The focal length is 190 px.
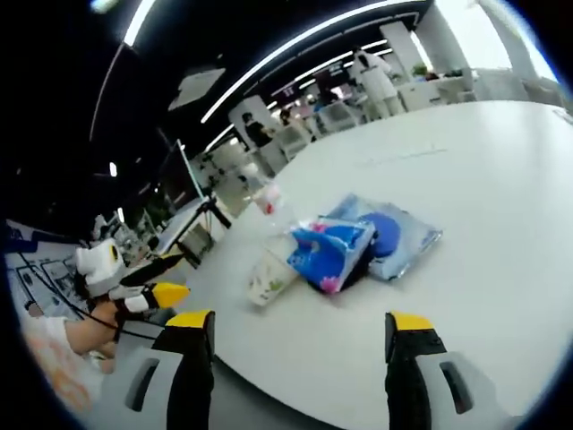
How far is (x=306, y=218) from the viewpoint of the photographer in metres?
0.460

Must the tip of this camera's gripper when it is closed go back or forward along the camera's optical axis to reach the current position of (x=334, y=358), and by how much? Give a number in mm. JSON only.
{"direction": "forward", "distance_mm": 47}

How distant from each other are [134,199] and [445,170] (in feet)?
15.291

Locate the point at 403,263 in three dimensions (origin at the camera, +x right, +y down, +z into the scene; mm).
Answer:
(135, 51, 208)

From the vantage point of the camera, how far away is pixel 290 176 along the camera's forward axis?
81.3 centimetres

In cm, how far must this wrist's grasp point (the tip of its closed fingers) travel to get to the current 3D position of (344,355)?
11.4

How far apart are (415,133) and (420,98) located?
8.852ft

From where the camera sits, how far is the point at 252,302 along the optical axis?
1.053 feet

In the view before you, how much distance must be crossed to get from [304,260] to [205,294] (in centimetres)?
29.9

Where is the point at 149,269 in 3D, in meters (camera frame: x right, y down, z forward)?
(-0.253, 0.080, 0.251)

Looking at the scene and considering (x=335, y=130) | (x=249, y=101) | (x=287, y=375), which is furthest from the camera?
(x=249, y=101)

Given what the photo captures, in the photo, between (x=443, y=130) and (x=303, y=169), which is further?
(x=303, y=169)

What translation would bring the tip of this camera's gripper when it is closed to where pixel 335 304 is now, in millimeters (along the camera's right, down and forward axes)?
(42, 55, 109)

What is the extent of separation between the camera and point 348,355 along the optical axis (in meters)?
0.170

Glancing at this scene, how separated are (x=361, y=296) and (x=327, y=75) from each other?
3.458 m

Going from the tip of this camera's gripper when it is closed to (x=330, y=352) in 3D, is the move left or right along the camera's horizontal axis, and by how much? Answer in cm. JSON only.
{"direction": "right", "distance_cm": 3.0}

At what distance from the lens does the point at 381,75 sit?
1.775 metres

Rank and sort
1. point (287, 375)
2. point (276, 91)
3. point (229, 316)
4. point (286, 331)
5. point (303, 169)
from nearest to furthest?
1. point (287, 375)
2. point (286, 331)
3. point (229, 316)
4. point (303, 169)
5. point (276, 91)

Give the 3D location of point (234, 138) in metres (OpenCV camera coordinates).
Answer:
(-1.658, -2.280, 4.555)

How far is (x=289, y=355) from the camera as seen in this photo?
8.04 inches

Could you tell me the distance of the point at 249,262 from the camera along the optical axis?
0.432m

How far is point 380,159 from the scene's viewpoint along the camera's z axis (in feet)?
1.649

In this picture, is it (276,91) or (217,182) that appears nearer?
(276,91)

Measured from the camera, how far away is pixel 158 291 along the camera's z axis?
17.6 cm

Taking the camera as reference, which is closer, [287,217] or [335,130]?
[287,217]

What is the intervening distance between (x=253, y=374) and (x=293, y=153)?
9.903 ft

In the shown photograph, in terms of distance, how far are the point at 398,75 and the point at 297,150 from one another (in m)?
3.596
